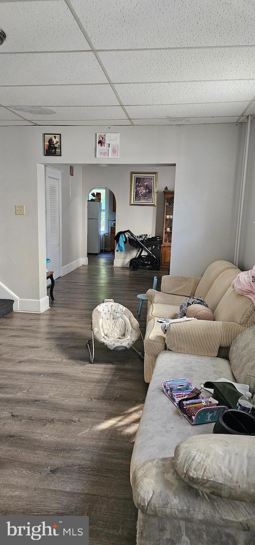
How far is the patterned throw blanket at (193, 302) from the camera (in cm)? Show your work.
Edges: (176, 318), (207, 305)
Actual size ≈ 32.7 cm
Size in pixels = √((207 - 176)² + (318 - 305)²) = 34 px
Focal length ≈ 330 px
Depth = focal length × actual size / size in pixels = 330 × 32.7 / 34 = 317.4 cm
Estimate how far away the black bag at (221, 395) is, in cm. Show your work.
Edges: (210, 381), (234, 409)
Actual size ≈ 20.0 cm
Size in pixels = √((234 - 210)² + (409 - 381)²) = 37 px
Depth = focal length × actual size / size in pixels = 330 × 20.0 / 37 = 178.4 cm
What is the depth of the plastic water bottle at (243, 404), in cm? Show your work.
Edges: (249, 393), (243, 411)
Actual size ≈ 9.2 cm
Size in pixels = √((249 - 243)² + (411 - 393)²) = 19 px
Depth = focal length × actual size / size in pixels = 330 × 9.2 / 19 = 159.8 cm
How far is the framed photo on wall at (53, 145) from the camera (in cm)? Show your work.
Edges: (52, 133), (52, 156)
Actual size ≈ 29.4 cm
Size in pixels = 156 - 133 = 23 px
Depth = focal length × actual size / size in pixels = 330 × 29.4 / 23 = 421.8 cm
